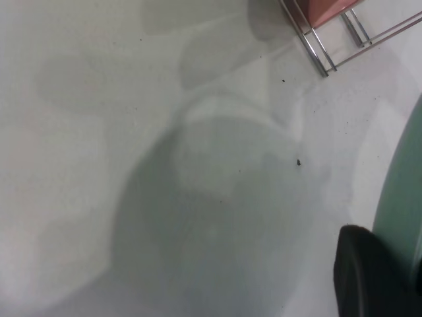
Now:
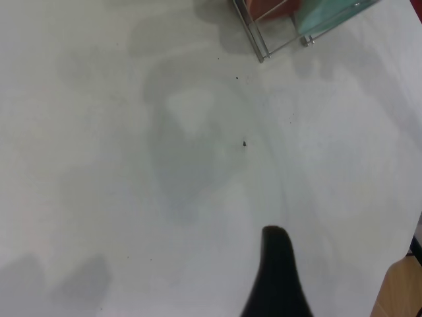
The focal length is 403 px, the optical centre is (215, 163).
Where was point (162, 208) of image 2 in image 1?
[208, 256]
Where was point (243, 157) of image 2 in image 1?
[298, 179]
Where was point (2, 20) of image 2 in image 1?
out of view
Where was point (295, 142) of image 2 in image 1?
[352, 157]
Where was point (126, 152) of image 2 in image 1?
[158, 183]
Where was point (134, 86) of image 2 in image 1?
[164, 93]
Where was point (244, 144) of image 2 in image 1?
[299, 162]
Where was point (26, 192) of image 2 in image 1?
[22, 253]
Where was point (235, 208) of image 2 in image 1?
[295, 247]
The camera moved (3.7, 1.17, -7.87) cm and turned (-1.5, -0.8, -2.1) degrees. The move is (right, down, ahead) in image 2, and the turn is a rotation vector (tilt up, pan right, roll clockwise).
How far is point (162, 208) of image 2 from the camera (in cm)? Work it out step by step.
In image 1: (208, 256)
Lens distortion: small
Without the rotation = (208, 256) rotated by (1.5, 0.8, 2.1) degrees = (210, 245)
Shift in x = 210 - 162 = 48 px
Pixels from centre = 210 - 215 = -5 px
Depth = (focal length · move right - pixels from centre · move ahead) / shift = (403 · 3.7 - (-5) · (-7.87)) / 48 = (1491.1 - 39.35) / 48 = 1451.75 / 48 = 30.2 cm
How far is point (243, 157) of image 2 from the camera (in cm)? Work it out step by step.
In image 1: (298, 179)
Lens distortion: small
Without the rotation = (298, 179) rotated by (1.5, 0.8, 2.1) degrees = (303, 172)
Shift in x = 303 - 243 = 60 px
Pixels from centre = 303 - 215 = 88 px
Depth = (focal length · move right - pixels from centre · move ahead) / shift = (403 · 3.7 - 88 · (-7.87)) / 60 = (1491.1 - (-692.56)) / 60 = 2183.66 / 60 = 36.4 cm
